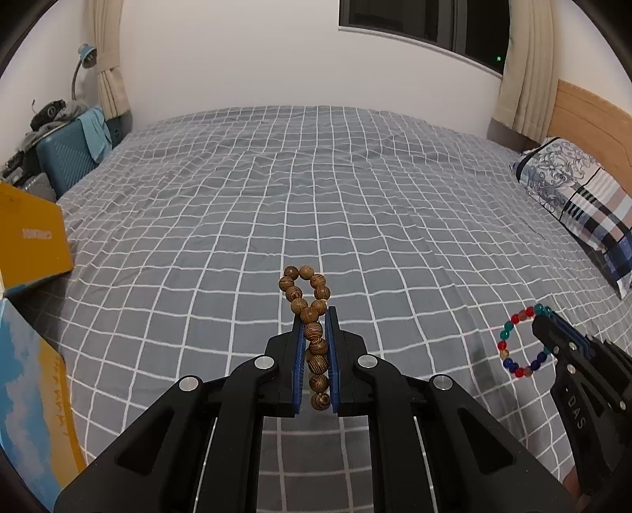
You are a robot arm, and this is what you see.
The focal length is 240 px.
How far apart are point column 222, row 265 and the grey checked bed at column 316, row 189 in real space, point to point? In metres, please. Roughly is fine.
0.26 m.

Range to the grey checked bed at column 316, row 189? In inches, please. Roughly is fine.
19 in.

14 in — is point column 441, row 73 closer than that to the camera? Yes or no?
No.

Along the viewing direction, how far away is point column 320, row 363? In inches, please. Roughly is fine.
4 in.

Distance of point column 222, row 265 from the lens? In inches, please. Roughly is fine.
12 in.

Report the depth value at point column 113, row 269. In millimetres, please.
271 mm.

